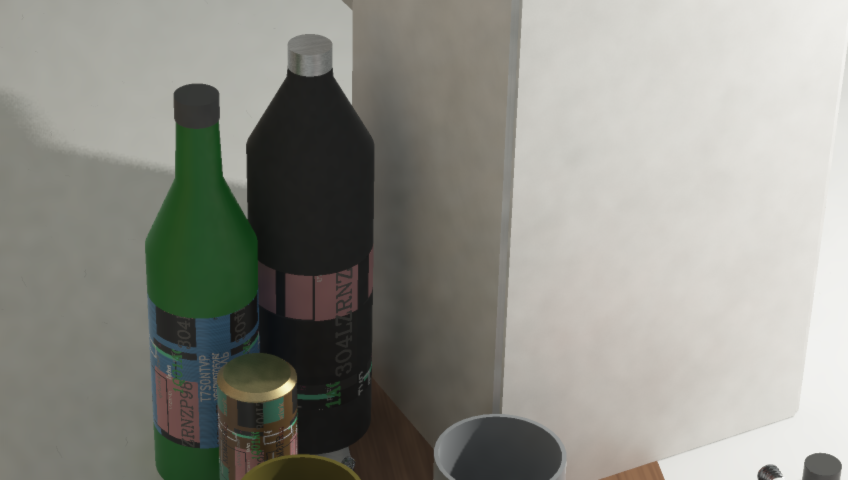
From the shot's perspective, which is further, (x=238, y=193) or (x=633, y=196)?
(x=238, y=193)

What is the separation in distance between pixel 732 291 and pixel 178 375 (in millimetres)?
391

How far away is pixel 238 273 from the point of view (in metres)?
1.612

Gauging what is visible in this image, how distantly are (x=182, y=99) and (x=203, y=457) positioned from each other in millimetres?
271

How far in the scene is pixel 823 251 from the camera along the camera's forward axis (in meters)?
1.981

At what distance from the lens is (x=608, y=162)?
1571 mm

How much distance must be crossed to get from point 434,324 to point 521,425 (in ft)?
0.381

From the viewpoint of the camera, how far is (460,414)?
168.9 cm

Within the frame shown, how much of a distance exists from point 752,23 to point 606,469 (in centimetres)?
35.0

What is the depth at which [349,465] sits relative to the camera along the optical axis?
1.710 meters

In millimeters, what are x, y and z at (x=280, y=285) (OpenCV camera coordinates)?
(-99, 31, 1663)

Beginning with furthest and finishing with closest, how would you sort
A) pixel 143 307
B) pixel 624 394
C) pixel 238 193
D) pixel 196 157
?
pixel 238 193 > pixel 143 307 > pixel 624 394 > pixel 196 157

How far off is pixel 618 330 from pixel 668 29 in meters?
0.229

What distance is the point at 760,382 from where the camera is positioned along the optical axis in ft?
5.751

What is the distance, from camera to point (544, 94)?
151.5 centimetres

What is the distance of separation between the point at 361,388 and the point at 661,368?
0.216 m

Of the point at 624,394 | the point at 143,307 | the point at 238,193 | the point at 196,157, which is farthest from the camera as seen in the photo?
the point at 238,193

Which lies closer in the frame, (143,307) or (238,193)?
(143,307)

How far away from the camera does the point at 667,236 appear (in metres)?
1.631

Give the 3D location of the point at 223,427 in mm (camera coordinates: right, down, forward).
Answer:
(-133, 125, 1601)

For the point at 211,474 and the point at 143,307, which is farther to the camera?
the point at 143,307

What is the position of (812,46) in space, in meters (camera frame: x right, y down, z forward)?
(0.259, -0.129, 1.607)

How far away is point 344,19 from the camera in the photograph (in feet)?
7.559
